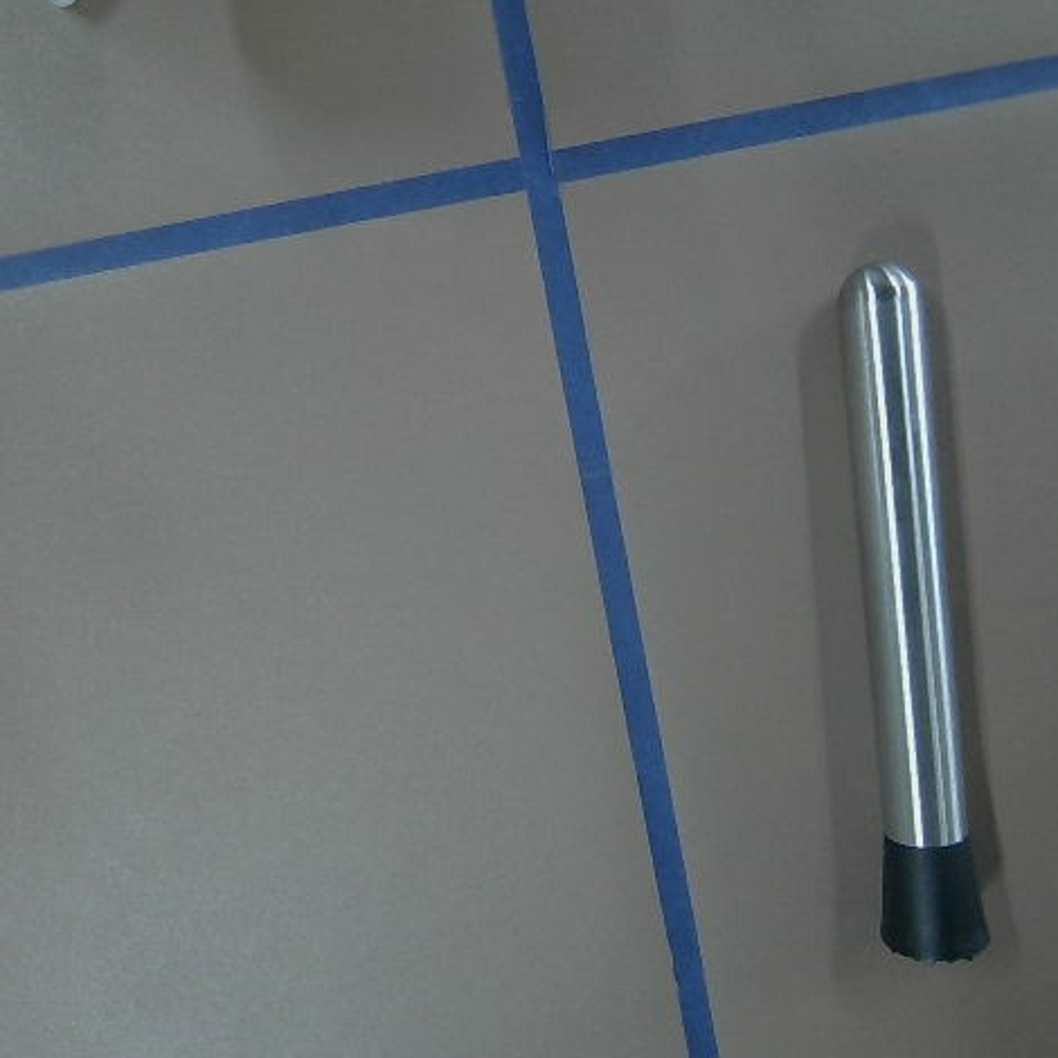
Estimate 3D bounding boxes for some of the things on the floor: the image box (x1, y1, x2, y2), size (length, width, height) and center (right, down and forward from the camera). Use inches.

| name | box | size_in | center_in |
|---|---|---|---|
| silver metal muddler | [842, 263, 988, 961] | [8.2, 1.1, 0.9] | [4.5, 1.0, 12.4] |

